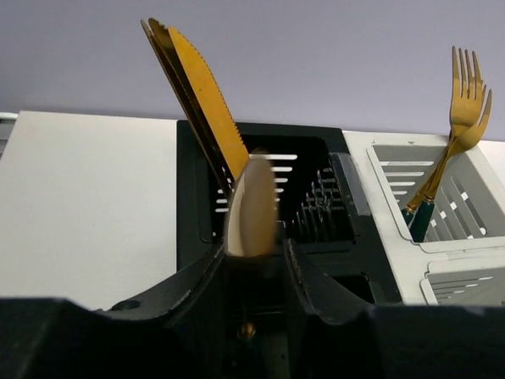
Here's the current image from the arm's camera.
Input: How far apart are the jaw tips and the gold fork @ (466, 106)? Report lengths in cm. Tell me briefly.
Output: About 17.6 centimeters straight-line.
